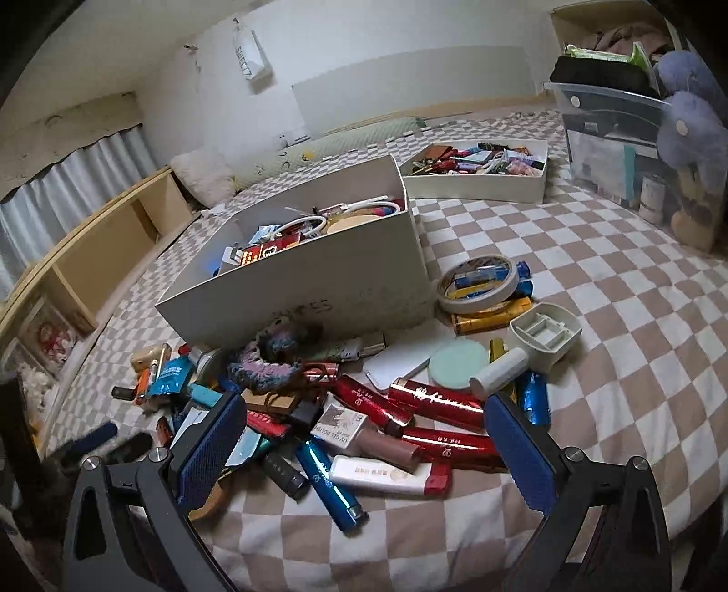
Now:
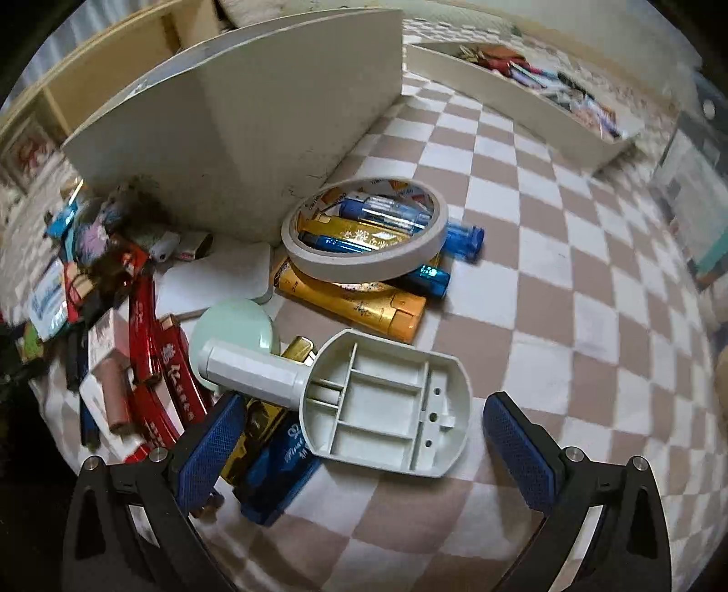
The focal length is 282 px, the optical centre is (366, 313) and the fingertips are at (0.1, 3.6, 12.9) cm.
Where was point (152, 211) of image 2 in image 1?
[319, 332]
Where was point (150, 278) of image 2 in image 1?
[345, 377]
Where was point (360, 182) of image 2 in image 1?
[451, 271]
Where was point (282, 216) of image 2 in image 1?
[432, 299]
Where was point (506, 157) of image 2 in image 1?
[500, 224]
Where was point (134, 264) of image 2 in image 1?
[324, 373]
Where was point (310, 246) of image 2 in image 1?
[468, 298]
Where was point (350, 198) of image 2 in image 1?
[457, 278]
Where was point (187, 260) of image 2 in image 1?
[378, 351]
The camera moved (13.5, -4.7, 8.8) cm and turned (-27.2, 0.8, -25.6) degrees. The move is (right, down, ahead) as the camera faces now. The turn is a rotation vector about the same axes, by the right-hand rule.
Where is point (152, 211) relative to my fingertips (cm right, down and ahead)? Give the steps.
Same point in image 1: (319, 332)
Lens distortion: too large to triangulate
Estimated depth ~ 15.8 cm
Right of the camera ~ -16.4 cm
Down from the camera ~ -7.8 cm
Offset = (right, down, depth) - fingertips = (-16.4, -7.8, 15.8) - (0.1, 3.6, 12.9) = (-16.5, -11.4, 2.9) cm
Between the fingers? no
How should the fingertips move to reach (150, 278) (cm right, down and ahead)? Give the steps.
Same point in image 1: (345, 377)
Lens distortion: too large to triangulate
Estimated depth ~ 15.3 cm
Right of the camera ~ -15.2 cm
Down from the camera ~ -2.5 cm
Offset = (right, down, depth) - fingertips = (-15.2, -2.5, 15.3) - (0.1, 3.6, 12.9) = (-15.3, -6.1, 2.4) cm
Between the fingers? no
